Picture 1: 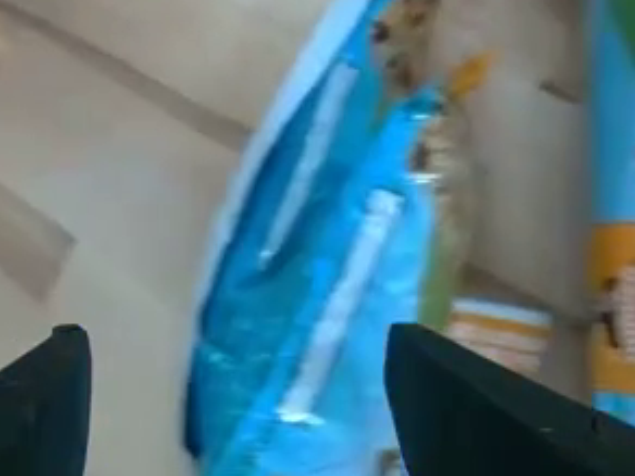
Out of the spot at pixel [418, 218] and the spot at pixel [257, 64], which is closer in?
The spot at pixel [418, 218]
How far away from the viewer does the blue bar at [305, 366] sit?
0.131 meters
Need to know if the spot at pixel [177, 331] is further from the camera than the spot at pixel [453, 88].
Yes
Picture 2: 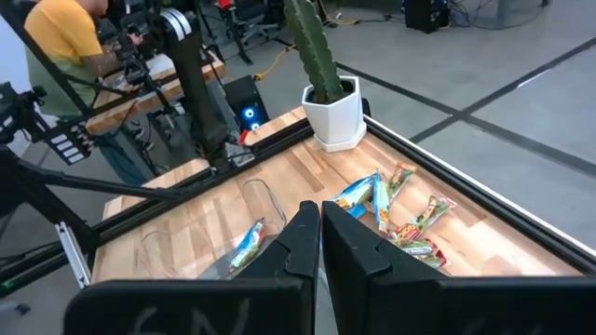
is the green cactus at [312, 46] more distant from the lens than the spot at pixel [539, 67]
No
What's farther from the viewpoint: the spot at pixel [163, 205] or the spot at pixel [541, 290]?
The spot at pixel [163, 205]
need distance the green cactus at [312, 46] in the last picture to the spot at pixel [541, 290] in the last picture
0.631 meters
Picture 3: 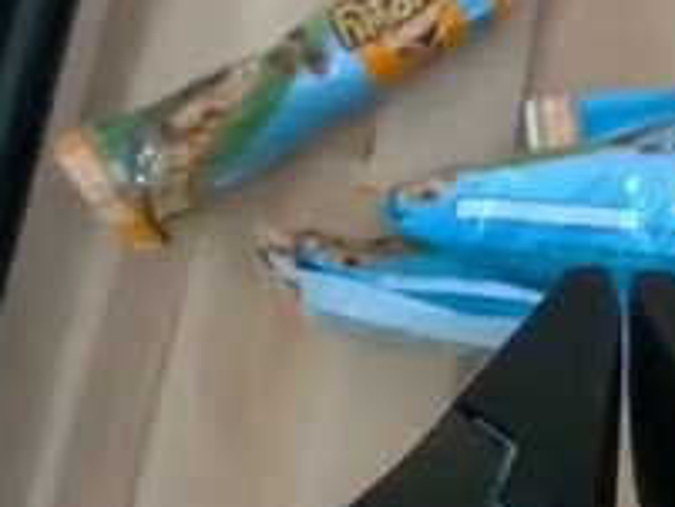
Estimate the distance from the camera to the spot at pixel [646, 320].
0.090 meters
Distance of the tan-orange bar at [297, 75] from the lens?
0.289 meters
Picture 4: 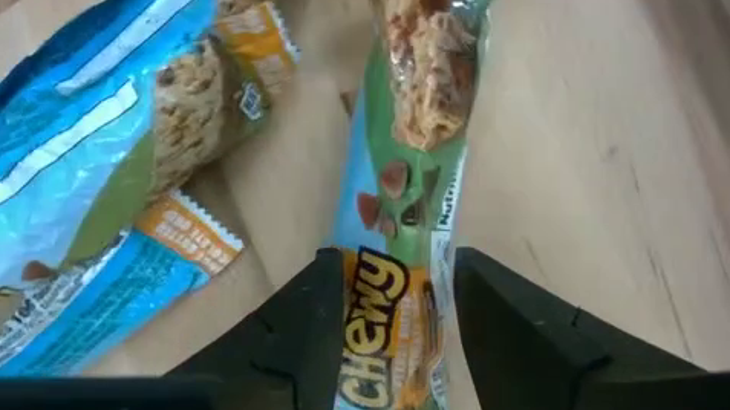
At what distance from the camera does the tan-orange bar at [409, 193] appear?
0.099 meters
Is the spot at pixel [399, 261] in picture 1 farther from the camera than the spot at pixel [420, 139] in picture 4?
Yes
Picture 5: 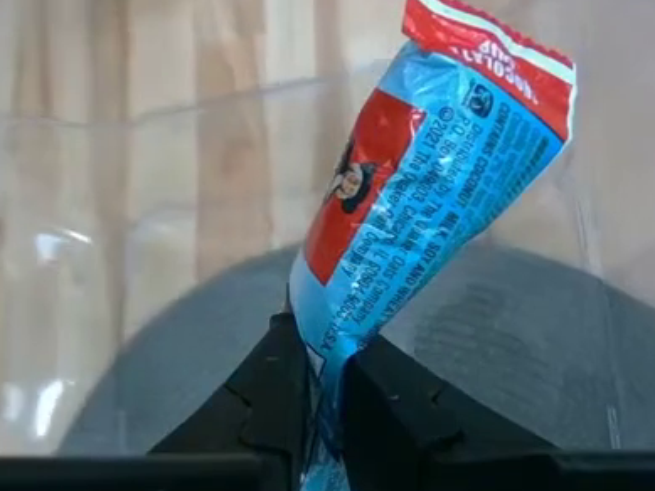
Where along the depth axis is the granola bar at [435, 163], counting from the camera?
0.079 meters
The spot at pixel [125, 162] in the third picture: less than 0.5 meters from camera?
Yes
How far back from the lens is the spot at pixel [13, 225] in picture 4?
0.109 meters
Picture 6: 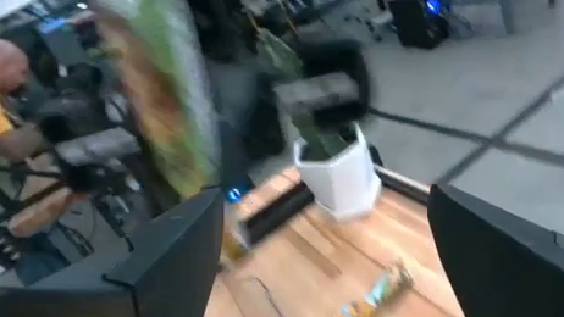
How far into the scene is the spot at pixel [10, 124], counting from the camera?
1.809 meters
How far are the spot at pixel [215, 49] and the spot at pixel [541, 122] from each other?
2.301 meters
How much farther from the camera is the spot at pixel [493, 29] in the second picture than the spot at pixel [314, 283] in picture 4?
2.779 meters
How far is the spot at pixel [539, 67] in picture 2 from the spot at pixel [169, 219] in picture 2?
2.684 meters
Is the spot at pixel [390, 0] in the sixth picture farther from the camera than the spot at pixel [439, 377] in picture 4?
Yes
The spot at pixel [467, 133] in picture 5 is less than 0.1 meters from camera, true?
Yes
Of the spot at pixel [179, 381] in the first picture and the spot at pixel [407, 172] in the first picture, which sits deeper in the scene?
The spot at pixel [179, 381] in the first picture
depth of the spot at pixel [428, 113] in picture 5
0.078 meters
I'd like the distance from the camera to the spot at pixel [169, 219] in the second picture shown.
0.736 meters
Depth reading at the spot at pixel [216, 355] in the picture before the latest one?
0.264 meters
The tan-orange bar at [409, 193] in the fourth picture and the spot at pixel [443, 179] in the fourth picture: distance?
0.007 meters
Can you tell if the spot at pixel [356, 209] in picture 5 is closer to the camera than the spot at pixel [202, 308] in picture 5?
Yes
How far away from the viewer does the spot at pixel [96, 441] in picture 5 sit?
0.274 meters
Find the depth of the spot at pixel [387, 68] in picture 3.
0.290 meters
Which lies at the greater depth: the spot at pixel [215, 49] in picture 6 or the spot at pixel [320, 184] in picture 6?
The spot at pixel [320, 184] in picture 6
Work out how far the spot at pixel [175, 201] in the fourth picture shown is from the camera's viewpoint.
0.127 meters
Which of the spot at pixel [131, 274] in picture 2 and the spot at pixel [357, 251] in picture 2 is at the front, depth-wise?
The spot at pixel [357, 251] in picture 2
